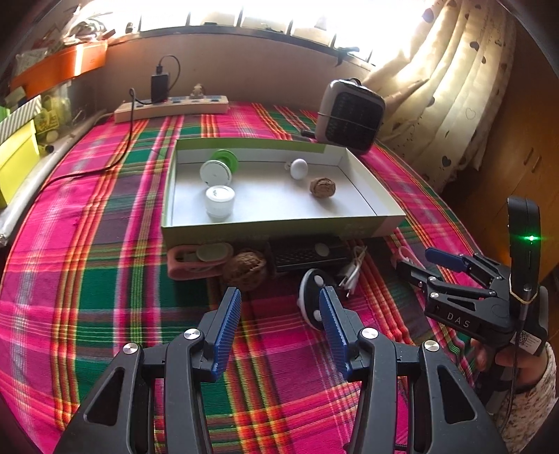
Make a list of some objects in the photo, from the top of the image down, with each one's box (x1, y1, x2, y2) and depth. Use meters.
black power adapter: [151, 55, 181, 104]; 0.310 m
white power strip: [114, 96, 229, 123]; 0.336 m
shallow cardboard box: [162, 138, 405, 248]; 0.219 m
white ball: [290, 159, 308, 180]; 0.247 m
small white container: [205, 185, 235, 218]; 0.179 m
black keypad device: [270, 235, 351, 272]; 0.157 m
pink plastic object: [167, 244, 233, 281]; 0.134 m
white cable: [338, 246, 367, 297]; 0.168 m
black and white disc: [297, 269, 336, 331]; 0.147 m

